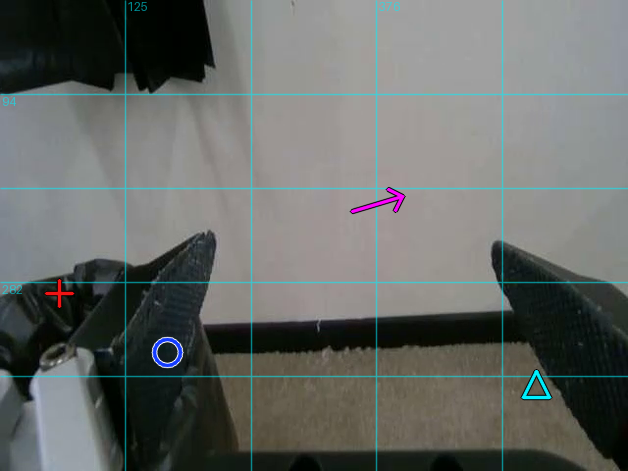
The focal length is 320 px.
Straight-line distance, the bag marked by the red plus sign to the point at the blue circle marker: 32.0 cm.
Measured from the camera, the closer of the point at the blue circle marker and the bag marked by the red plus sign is the point at the blue circle marker.
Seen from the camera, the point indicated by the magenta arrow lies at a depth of 50.1 cm.
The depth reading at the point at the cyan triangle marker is 52.8 cm.
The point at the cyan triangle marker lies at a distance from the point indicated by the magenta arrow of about 33.4 cm.
